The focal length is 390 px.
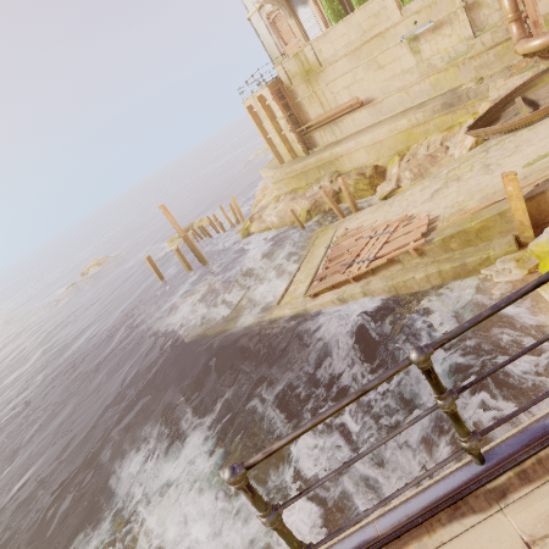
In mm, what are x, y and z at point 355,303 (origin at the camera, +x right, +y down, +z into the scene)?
(2922, 985, 13820)

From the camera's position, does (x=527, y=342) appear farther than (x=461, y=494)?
Yes

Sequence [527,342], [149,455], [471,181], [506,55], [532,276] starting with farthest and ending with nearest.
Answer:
[506,55]
[149,455]
[471,181]
[532,276]
[527,342]

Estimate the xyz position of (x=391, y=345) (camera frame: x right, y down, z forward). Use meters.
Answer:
(3.68, 2.20, 12.18)

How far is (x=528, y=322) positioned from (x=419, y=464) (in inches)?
167

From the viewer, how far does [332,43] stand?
20695mm

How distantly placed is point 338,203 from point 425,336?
1284 cm

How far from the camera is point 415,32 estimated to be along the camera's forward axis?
707 inches

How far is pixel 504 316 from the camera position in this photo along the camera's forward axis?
971cm

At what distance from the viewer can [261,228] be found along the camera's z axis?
26.9 meters

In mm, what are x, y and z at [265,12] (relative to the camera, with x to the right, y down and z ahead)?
(-604, -18690, 26753)

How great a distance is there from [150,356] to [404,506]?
2201cm

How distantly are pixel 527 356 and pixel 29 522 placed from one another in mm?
18384

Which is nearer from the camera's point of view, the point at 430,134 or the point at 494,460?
the point at 494,460

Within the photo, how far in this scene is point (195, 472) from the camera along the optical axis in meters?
12.5

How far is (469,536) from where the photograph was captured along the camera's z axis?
2.20 m

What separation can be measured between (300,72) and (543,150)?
618 inches

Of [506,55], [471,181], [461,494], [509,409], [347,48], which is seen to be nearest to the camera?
[461,494]

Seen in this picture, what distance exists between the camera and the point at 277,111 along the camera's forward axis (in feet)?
82.5

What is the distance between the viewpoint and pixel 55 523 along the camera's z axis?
1510 centimetres

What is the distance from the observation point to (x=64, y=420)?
22.3 meters

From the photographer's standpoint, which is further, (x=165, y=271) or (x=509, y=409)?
(x=165, y=271)

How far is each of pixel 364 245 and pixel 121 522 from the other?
40.2 ft
